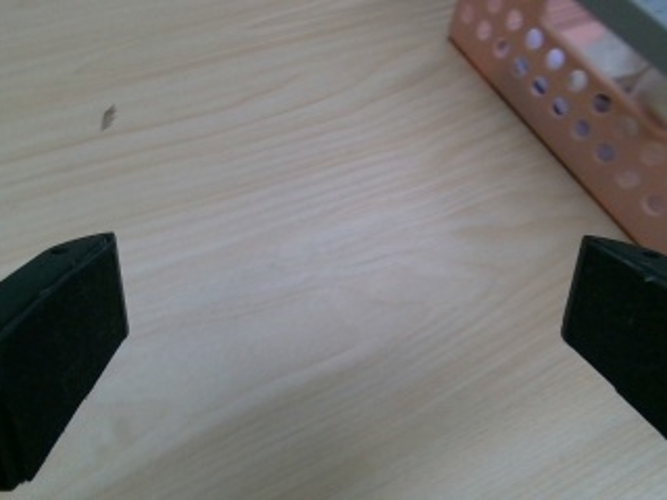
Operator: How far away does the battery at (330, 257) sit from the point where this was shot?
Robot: can't see any battery
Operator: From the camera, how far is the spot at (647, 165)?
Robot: 19.1 cm
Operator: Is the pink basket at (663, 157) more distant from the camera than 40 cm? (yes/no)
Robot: no
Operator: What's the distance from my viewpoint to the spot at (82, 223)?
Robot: 19.4 cm
